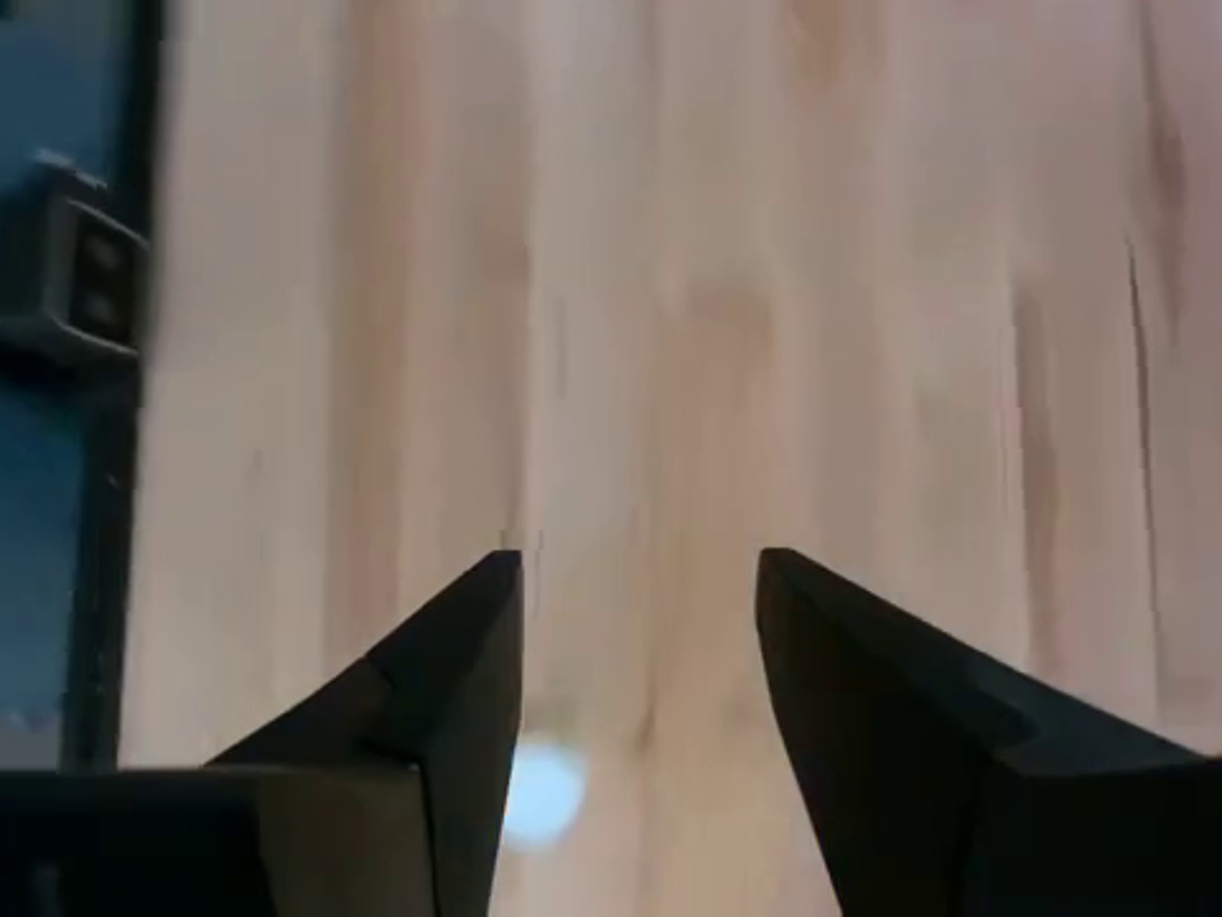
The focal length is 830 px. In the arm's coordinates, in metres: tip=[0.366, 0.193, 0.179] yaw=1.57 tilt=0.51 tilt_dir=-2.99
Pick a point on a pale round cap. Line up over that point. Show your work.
Pale round cap: pixel (543, 790)
Where the gripper would land: (656, 581)
Gap right in the picture ≈ -0.039 m
Gap up in the picture ≈ -0.072 m
Picture right, in the arm's axes = (cos(yaw), sin(yaw)) = (cos(1.57), sin(1.57)) = (0.001, 1.000)
Picture up, in the arm's axes = (-sin(yaw), cos(yaw)) = (-1.000, 0.001)
Move = gap right × picture right + gap up × picture up = -0.039 × (0.001, 1.000) + (-0.072) × (-1.000, 0.001) = (0.072, -0.039) m
Goal = tip + move = (0.366, 0.193) + (0.072, -0.039) = (0.438, 0.154) m
Length of the move = √(0.072² + (-0.039)²) = 0.082 m
Lined up already (within 0.02 m)? 0.082 ≥ 0.02, so no
